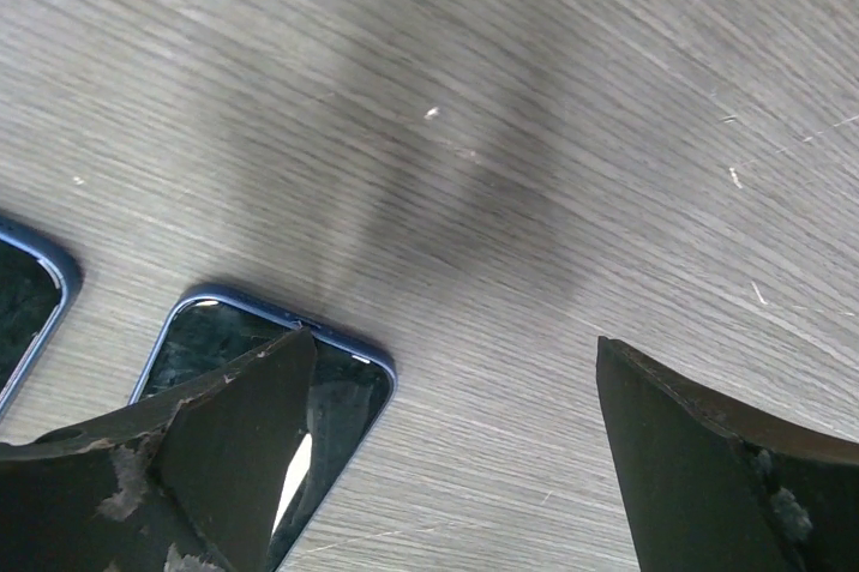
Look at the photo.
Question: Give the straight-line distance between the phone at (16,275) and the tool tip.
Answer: 0.115 metres

